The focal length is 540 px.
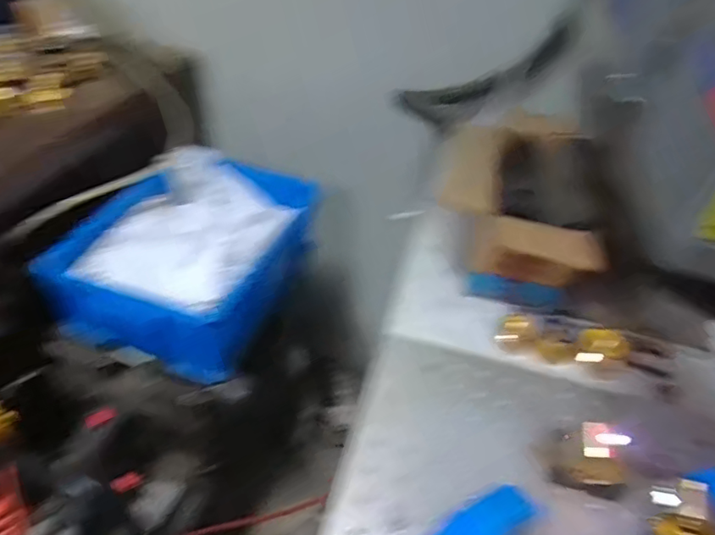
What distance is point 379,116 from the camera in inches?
41.81

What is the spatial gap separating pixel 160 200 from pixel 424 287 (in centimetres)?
45.2

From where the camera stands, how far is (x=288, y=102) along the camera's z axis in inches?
46.08

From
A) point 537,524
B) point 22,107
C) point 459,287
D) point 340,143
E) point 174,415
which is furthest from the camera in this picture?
point 340,143

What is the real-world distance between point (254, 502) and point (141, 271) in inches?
23.10

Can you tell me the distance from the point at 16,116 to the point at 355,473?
647 millimetres

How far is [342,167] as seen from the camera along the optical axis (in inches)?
45.31

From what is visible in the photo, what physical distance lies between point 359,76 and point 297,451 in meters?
0.797

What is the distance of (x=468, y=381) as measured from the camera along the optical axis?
493mm

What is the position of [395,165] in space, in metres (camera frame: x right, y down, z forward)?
(0.075, -0.203, 1.072)

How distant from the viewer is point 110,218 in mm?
804

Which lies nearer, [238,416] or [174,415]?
[174,415]

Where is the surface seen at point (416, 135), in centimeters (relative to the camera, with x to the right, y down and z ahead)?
(11.0, -24.7, 101.0)

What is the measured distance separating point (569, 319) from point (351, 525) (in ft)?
0.981

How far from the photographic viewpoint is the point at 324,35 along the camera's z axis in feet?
3.563

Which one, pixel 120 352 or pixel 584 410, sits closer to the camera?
pixel 584 410

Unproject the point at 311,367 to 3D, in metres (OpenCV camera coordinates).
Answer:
(-0.103, 0.224, 1.202)

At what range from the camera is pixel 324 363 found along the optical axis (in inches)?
47.52

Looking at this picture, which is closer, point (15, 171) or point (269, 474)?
point (15, 171)

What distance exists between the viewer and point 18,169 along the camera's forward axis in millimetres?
723

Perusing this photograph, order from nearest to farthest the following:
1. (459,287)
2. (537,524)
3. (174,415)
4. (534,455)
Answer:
(537,524)
(534,455)
(459,287)
(174,415)

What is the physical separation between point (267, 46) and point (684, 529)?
3.627ft

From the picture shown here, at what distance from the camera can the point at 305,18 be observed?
1.096m
